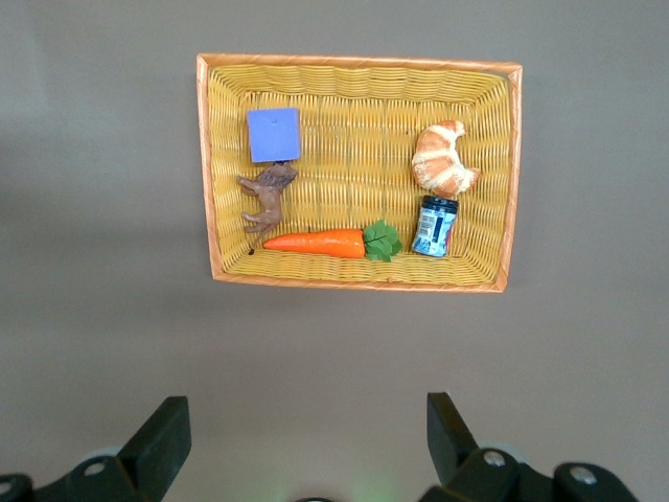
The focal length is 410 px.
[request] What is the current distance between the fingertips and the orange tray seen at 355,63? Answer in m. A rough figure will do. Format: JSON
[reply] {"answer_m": 0.42}
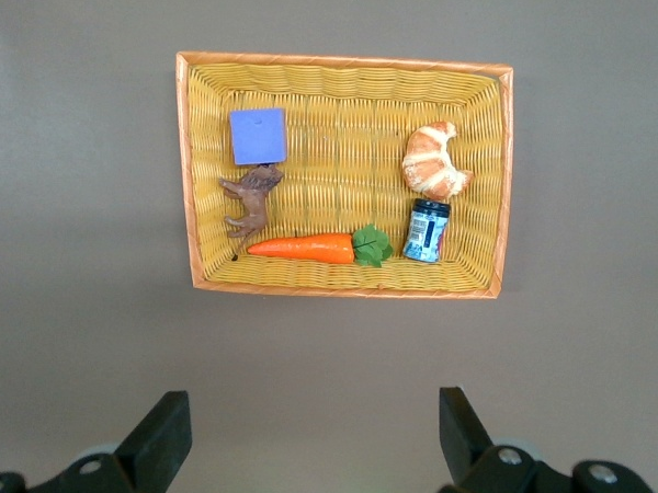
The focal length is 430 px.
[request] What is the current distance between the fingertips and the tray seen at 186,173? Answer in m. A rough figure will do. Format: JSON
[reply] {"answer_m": 0.40}
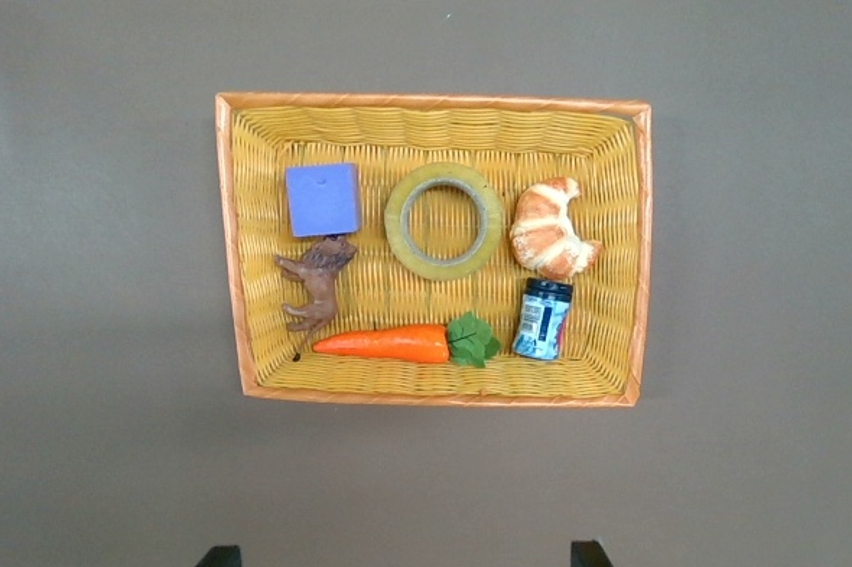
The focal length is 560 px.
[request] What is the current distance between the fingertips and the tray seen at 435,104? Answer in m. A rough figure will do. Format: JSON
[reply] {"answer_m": 0.43}
